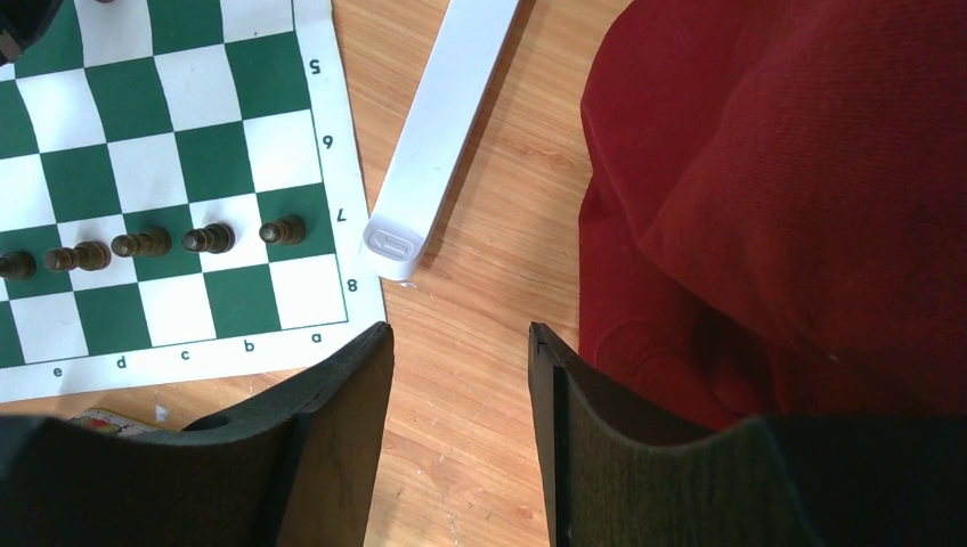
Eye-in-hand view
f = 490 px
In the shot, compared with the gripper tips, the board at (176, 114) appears higher.
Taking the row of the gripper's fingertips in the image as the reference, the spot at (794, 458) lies below it.
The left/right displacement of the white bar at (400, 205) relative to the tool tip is 3.2 cm to the left.
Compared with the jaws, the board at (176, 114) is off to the left.
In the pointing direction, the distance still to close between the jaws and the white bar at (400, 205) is 9.3 cm.
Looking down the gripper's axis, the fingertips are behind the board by 14.0 cm.
